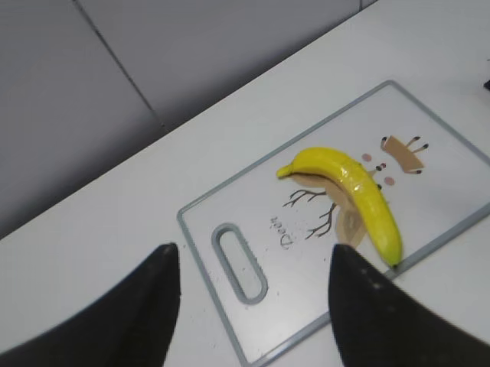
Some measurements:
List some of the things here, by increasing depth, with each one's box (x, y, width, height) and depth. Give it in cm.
white cutting board: [178, 81, 312, 285], 43.9 cm
yellow banana: [276, 148, 127, 118], 46.0 cm

